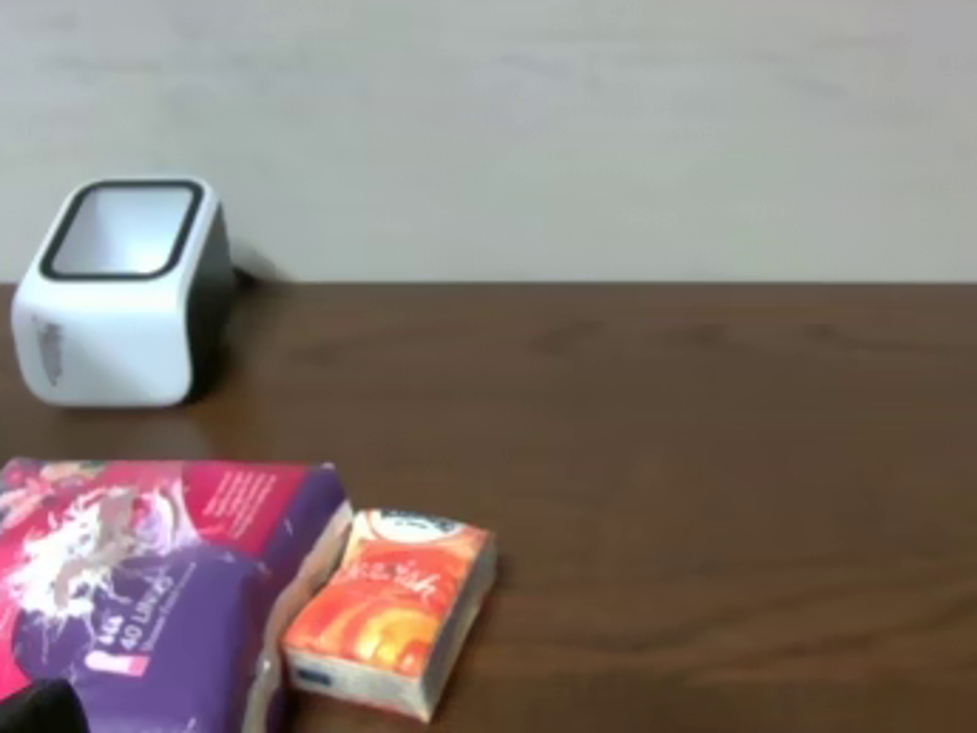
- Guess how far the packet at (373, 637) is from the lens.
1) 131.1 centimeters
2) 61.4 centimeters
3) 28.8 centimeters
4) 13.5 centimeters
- 3) 28.8 centimeters
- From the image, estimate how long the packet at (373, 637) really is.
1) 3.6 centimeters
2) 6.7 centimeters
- 2) 6.7 centimeters
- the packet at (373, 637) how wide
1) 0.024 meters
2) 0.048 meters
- 2) 0.048 meters
